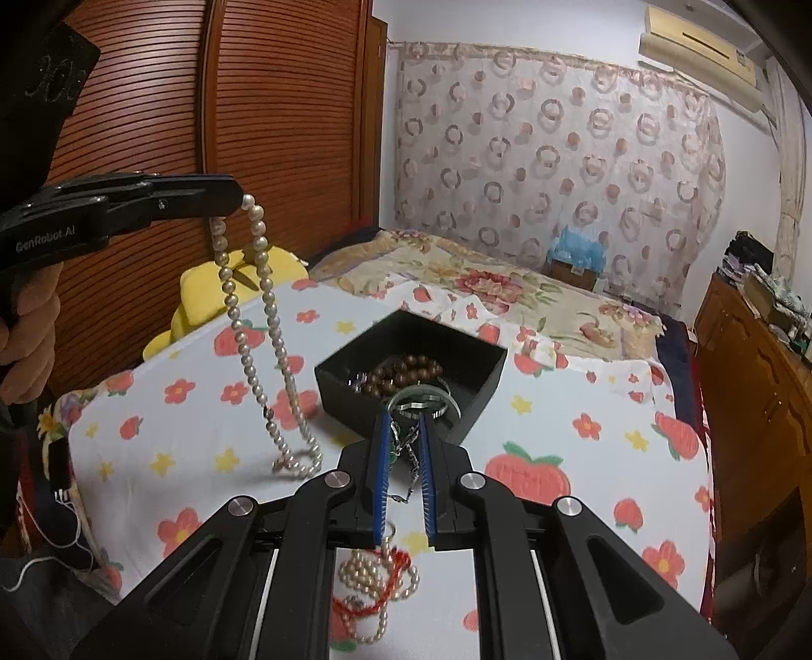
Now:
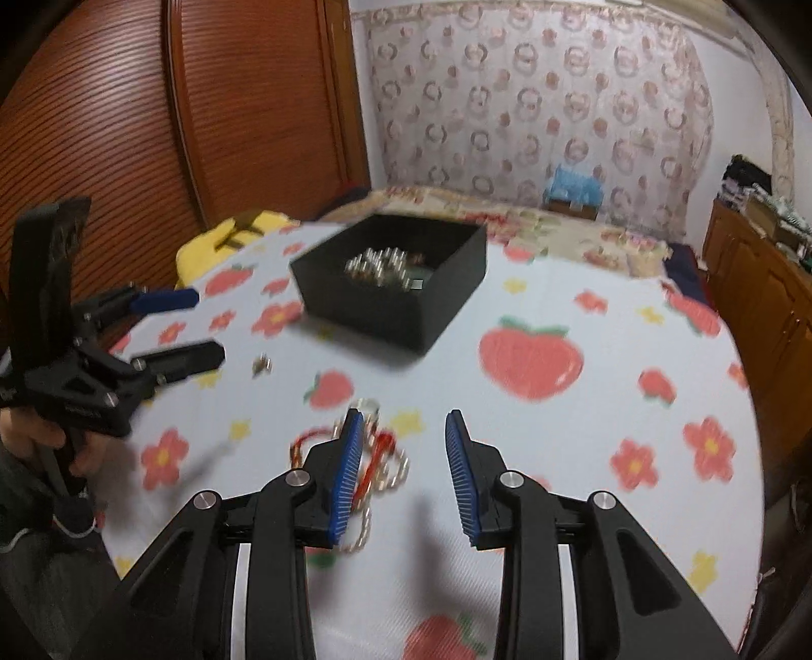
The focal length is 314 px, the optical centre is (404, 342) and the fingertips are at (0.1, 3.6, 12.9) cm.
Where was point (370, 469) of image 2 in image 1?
[390, 583]
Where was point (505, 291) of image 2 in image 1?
[513, 410]
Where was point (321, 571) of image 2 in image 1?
[345, 654]
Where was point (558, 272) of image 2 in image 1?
[561, 390]
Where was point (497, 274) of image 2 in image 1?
[507, 387]
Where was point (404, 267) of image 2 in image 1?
[424, 385]
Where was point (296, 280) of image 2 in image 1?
[316, 378]
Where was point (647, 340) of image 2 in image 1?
[629, 467]
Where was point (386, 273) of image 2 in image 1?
[407, 391]
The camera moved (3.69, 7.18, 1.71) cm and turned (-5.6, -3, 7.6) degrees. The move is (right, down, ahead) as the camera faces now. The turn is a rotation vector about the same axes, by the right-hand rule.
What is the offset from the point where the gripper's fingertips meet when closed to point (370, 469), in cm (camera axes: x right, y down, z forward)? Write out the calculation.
Match in image 1: (390, 583)
Lens distortion: too large to triangulate
Estimated depth ≈ 15.4 cm
Right of the camera ≈ -1.8 cm
Down from the camera ≈ 6.6 cm
Offset = (right, down, depth) - fingertips = (-1.8, 6.6, 15.4) - (0.1, 3.6, 12.9) = (-1.9, 3.0, 2.5) cm
Is that point where the fingertips would close? no
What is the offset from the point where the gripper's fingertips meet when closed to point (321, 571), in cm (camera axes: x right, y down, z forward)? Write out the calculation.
Match in image 1: (345, 654)
Lens distortion: too large to triangulate
Estimated depth ≈ 12.1 cm
Right of the camera ≈ -4.1 cm
Down from the camera ≈ 11.4 cm
Offset = (right, down, depth) - fingertips = (-4.1, 11.4, 12.1) - (0.1, 3.6, 12.9) = (-4.2, 7.8, -0.8) cm
Is that point where the fingertips would close? no
